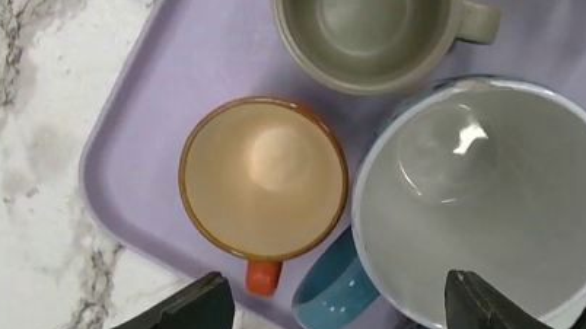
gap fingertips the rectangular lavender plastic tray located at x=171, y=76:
15.8 centimeters
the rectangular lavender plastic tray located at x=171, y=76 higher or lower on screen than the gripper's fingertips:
higher
